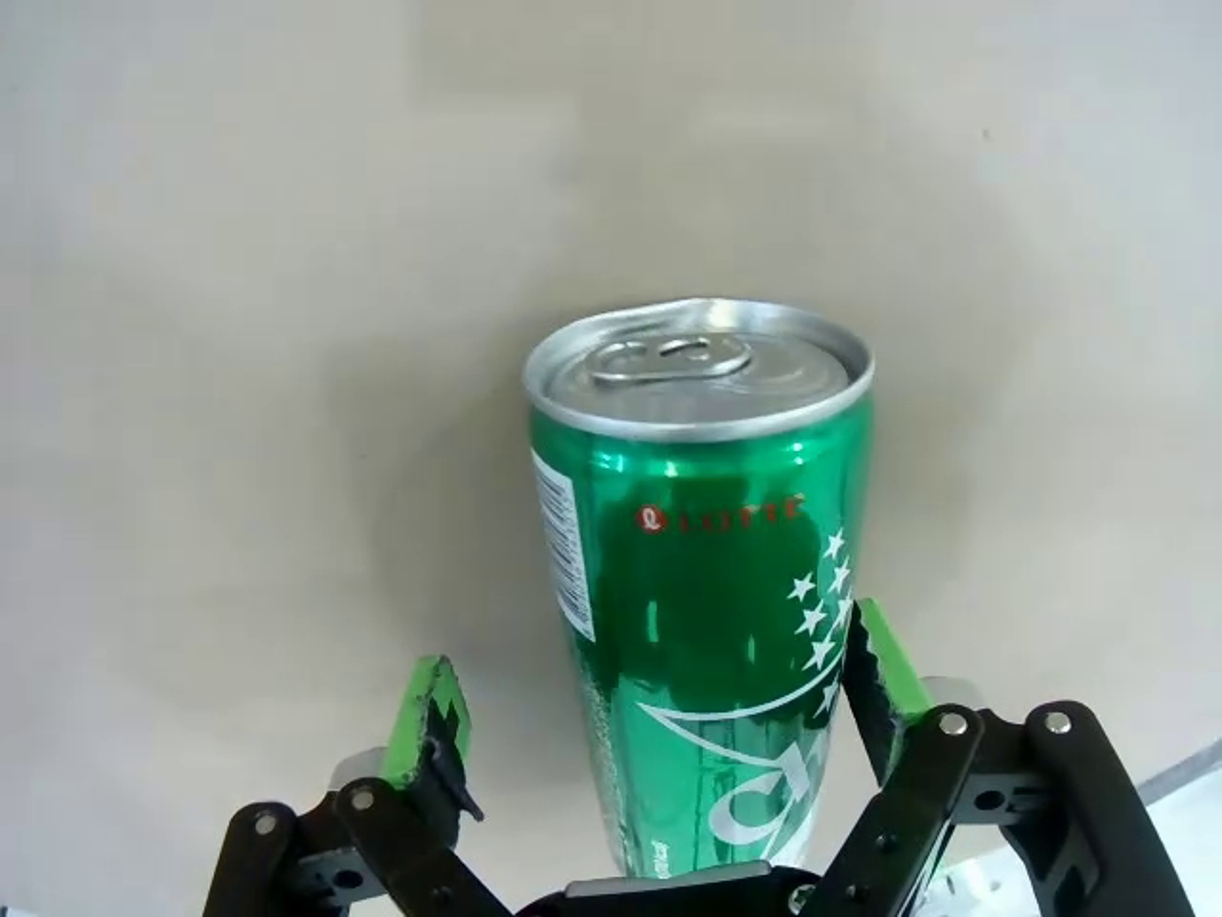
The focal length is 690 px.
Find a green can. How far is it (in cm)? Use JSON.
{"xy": [701, 425], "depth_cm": 8.9}
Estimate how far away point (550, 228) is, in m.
0.120
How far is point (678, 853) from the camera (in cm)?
12.6
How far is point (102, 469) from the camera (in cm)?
13.1
